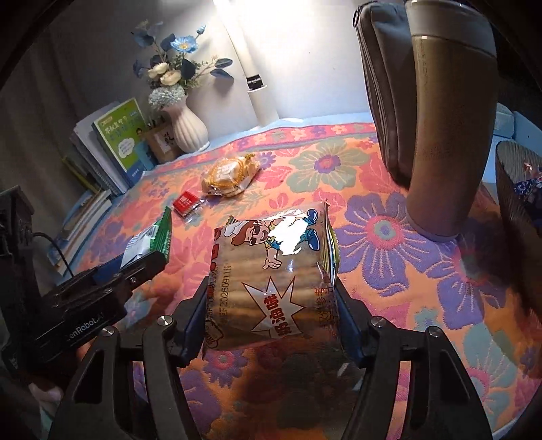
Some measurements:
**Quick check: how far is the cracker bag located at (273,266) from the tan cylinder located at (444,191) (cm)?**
About 14.3 cm.

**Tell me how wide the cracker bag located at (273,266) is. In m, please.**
I'd say 0.062 m.

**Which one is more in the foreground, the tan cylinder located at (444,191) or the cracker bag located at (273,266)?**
the cracker bag

